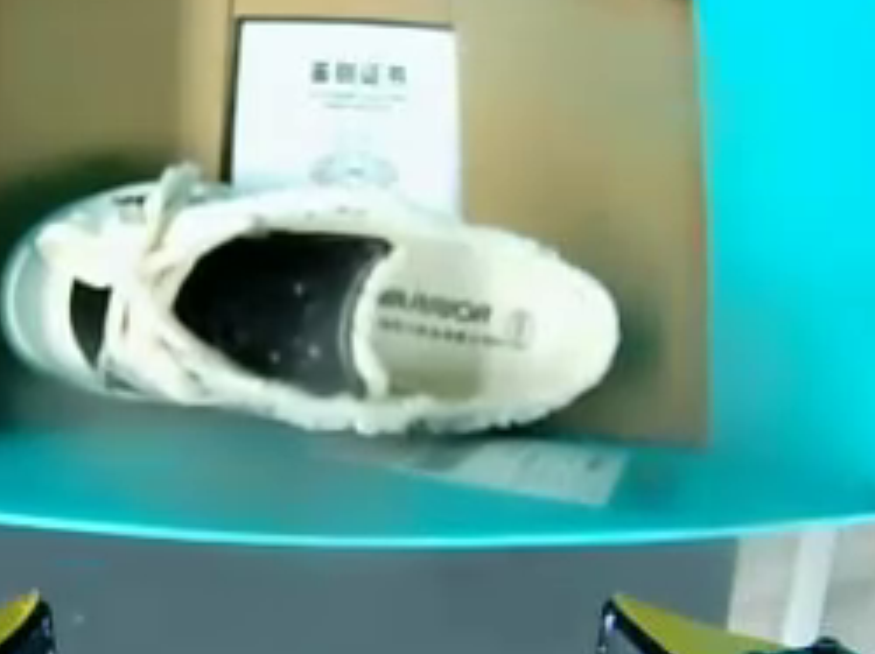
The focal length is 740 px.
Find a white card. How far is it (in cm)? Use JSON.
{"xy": [341, 99], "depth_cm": 34.6}
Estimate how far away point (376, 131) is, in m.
0.35
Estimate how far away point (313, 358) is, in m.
0.26
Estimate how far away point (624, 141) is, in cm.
34.4
